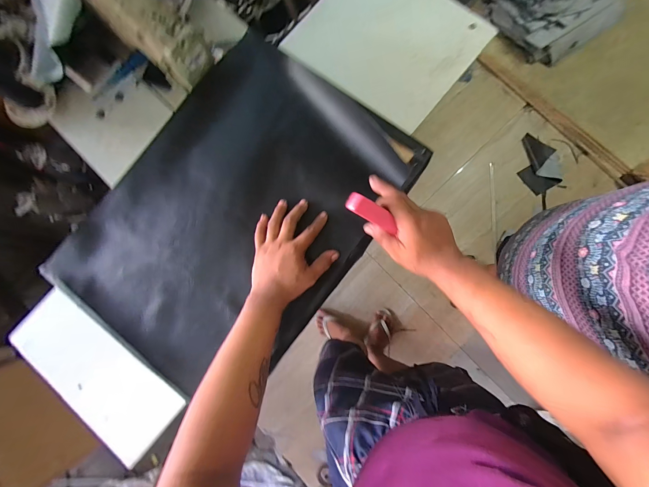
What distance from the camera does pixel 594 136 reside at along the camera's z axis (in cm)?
137.8

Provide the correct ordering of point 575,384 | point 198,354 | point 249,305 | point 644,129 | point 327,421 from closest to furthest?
1. point 575,384
2. point 249,305
3. point 198,354
4. point 327,421
5. point 644,129

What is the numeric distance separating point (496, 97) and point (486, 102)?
0.168 ft

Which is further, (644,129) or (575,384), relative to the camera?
(644,129)

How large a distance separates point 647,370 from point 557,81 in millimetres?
1569

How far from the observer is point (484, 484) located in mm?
259

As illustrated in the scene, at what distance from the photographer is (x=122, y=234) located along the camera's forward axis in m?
0.52

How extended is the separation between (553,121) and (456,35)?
3.644 feet

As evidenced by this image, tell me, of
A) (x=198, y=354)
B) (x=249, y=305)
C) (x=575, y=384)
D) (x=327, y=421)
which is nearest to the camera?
(x=575, y=384)

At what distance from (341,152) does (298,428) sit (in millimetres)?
1372

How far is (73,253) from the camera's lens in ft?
1.69

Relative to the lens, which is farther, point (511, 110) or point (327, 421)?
point (511, 110)

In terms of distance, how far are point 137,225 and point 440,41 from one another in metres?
0.81

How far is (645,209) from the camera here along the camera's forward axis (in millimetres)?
424

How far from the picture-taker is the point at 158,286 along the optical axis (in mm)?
507

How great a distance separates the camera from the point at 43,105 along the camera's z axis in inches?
27.43

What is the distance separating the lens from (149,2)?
1.644 feet

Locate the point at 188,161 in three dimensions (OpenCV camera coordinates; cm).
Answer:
(-26.2, -15.7, 52.9)

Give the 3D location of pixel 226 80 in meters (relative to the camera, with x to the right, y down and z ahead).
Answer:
(-0.187, -0.309, 0.524)

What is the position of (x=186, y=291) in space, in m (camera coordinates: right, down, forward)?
(-0.253, 0.088, 0.503)

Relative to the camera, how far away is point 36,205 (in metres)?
1.22

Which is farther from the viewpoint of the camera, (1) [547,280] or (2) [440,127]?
(2) [440,127]

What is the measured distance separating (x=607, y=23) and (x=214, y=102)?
196.4cm
